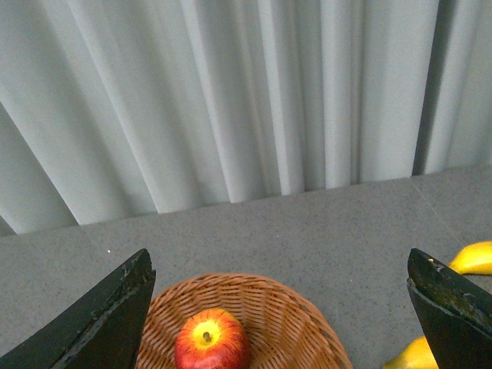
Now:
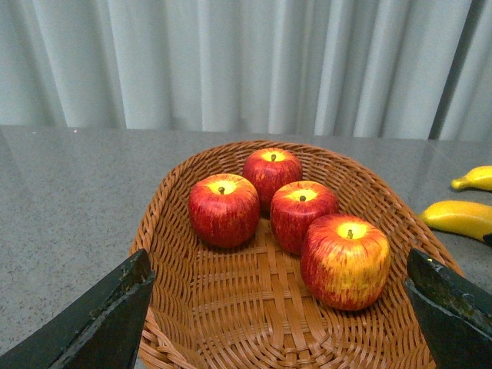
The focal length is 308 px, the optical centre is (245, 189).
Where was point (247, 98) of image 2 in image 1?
[199, 166]
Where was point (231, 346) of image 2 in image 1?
out of view
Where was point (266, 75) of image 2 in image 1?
[212, 143]
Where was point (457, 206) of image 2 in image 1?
hidden
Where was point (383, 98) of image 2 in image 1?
[352, 143]
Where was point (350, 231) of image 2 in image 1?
out of view
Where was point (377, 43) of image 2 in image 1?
[331, 90]
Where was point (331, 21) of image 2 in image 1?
[270, 78]
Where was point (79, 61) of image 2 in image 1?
[3, 171]
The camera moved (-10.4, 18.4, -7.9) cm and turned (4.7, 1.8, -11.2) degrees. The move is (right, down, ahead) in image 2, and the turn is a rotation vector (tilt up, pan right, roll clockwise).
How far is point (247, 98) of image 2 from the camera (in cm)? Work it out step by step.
Match in image 1: (199, 166)
Lens distortion: small
Without the rotation = (199, 166) rotated by (-4.7, -1.8, 11.2) degrees = (192, 182)
Shift in y = 182 - 98 = 84 px
Pixels from centre = 182 - 189 = -7 px
Depth = (focal length * move down - pixels from centre * move ahead) / shift = (308 * 18.4 - (-7) * (-7.9)) / 84 = (5667.2 - 55.3) / 84 = 5611.9 / 84 = 66.8 cm
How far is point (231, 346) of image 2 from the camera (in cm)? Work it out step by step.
Match in image 1: out of view, so can't triangulate
Estimated depth: about 21.6 cm
